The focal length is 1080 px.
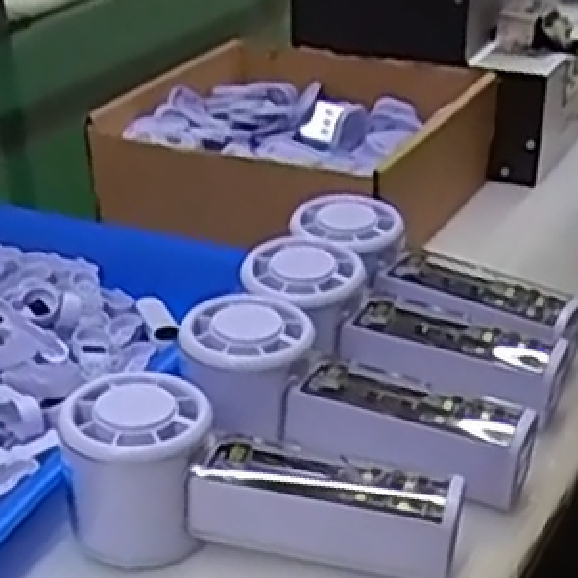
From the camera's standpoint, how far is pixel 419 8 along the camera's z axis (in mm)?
722

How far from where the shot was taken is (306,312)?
0.485 meters

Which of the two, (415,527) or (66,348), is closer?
(415,527)

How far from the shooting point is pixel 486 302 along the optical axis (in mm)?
523

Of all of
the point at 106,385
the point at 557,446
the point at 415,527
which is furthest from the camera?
the point at 557,446

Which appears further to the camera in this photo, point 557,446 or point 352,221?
point 352,221

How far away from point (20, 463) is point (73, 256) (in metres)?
0.212

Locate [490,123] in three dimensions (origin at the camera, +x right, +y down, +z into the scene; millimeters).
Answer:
(130, -105, 724)

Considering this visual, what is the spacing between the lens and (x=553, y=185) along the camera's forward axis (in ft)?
2.413

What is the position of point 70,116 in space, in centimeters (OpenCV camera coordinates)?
(-24.0, -18.6, 122.5)

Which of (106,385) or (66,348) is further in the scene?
(66,348)

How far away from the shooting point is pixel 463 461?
1.418ft

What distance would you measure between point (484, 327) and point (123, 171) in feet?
0.881

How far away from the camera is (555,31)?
0.770 meters

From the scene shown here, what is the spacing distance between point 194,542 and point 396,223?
0.217 meters

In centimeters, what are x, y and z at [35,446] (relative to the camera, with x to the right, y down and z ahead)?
(-10.8, 6.7, 45.7)

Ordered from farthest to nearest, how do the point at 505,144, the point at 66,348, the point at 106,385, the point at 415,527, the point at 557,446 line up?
the point at 505,144 → the point at 66,348 → the point at 557,446 → the point at 106,385 → the point at 415,527

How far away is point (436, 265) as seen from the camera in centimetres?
54.7

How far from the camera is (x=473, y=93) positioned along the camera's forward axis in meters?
0.717

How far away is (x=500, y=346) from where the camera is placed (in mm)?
481

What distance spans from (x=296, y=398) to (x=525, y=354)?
10.5 cm

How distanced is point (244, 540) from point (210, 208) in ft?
0.947

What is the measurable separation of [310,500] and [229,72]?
464 mm
